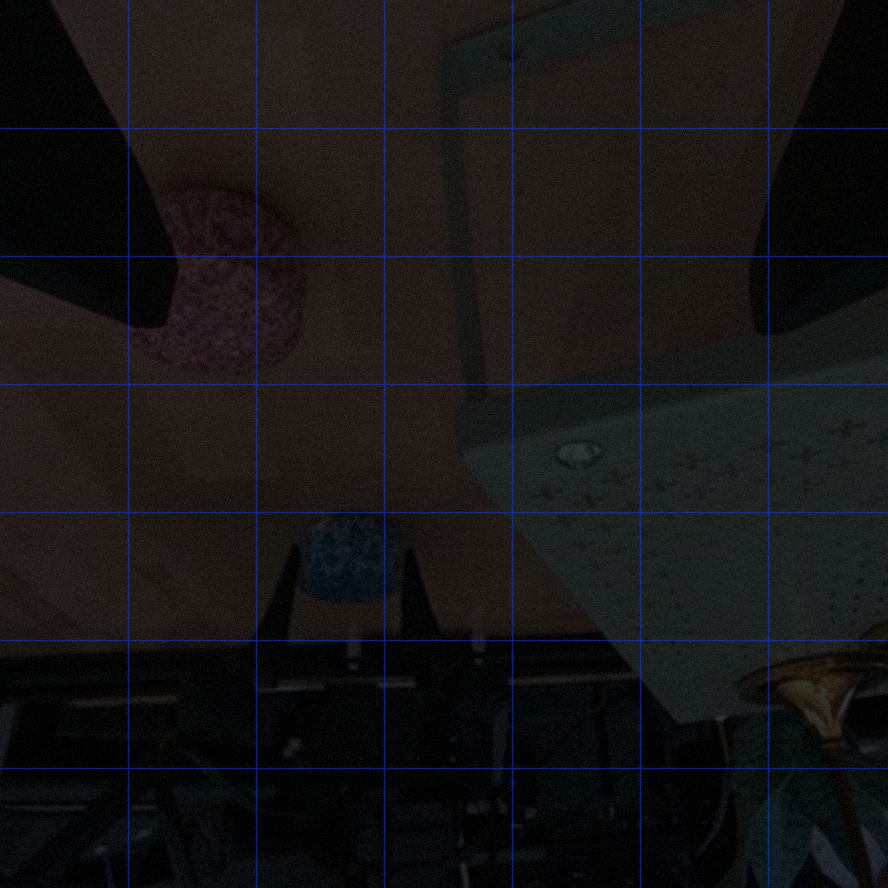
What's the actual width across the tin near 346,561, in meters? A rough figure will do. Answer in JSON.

{"value_m": 0.06}

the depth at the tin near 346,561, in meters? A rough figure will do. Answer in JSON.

{"value_m": 0.48}

